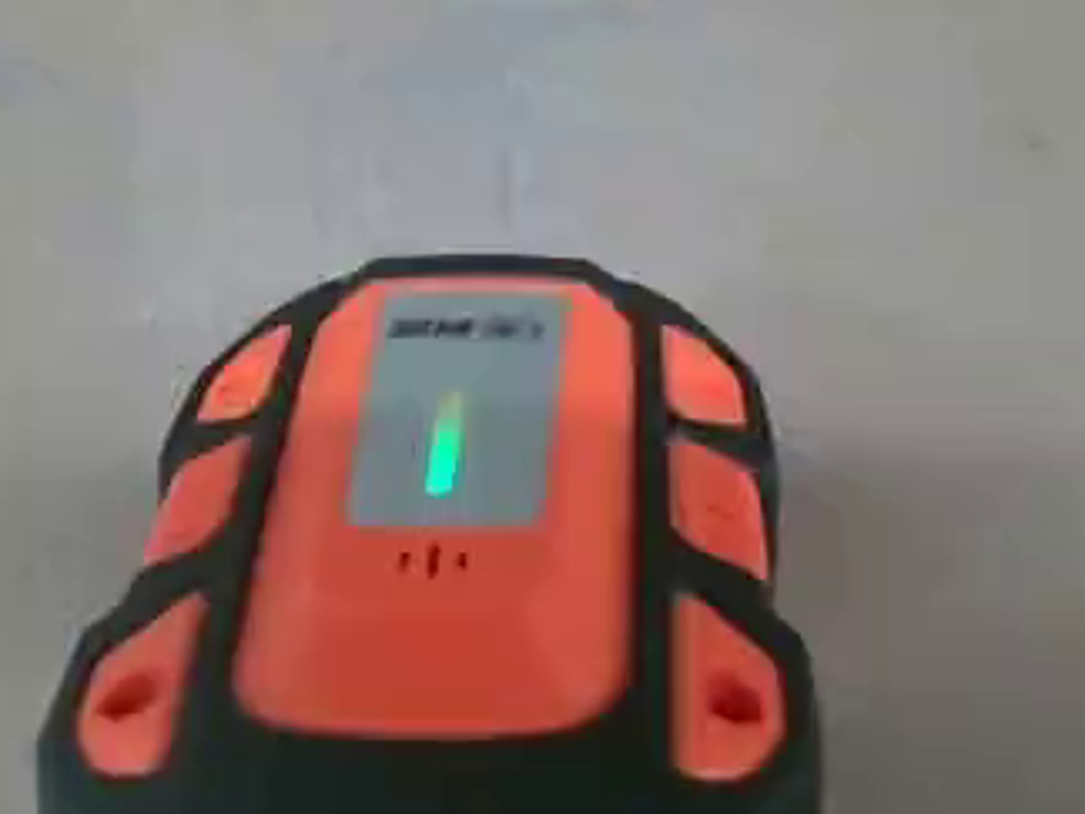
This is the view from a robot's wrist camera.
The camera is 0.214 m above the table.
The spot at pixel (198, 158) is 0.000 m above the table.
